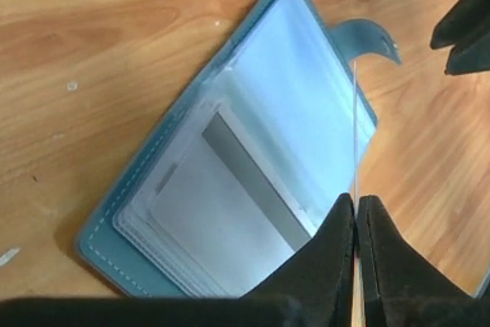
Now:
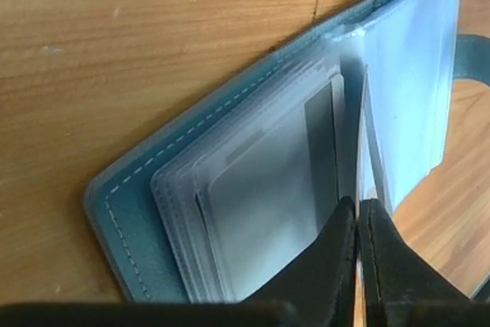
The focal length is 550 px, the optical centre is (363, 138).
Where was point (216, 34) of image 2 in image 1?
[155, 101]
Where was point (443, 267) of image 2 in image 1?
[444, 235]
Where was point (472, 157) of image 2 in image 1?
[427, 135]
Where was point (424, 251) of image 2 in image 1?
[415, 222]
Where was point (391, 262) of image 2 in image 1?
on the gripper
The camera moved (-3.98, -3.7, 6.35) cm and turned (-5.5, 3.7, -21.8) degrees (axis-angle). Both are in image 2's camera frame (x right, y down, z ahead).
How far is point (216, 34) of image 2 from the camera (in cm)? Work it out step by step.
Same point in image 1: (155, 101)
Lens distortion: small
With the camera's turn undone = (155, 101) rotated by (5.5, -3.7, 21.8) degrees = (150, -38)
Disparity in y = -38 - 34 = -72 px
Pixels from centre = -38 - 138 = -176 px
Depth = (focal length * move down - pixels from centre * move ahead) / disparity = (550 * (-3.7) - (-176) * 6.35) / (-72) = (-2035 - (-1117.6)) / (-72) = -917.4 / (-72) = 12.7 cm
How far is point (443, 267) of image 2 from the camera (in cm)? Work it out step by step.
Same point in image 1: (444, 235)
Lens distortion: small
With the camera's turn undone = (444, 235) rotated by (5.5, -3.7, 21.8) degrees = (377, 198)
Disparity in y = 198 - 267 = -69 px
Pixels from centre = 198 - 138 = 60 px
Depth = (focal length * move down - pixels from centre * move ahead) / disparity = (550 * (-3.7) - 60 * 6.35) / (-69) = (-2035 - 381) / (-69) = -2416 / (-69) = 35.0 cm
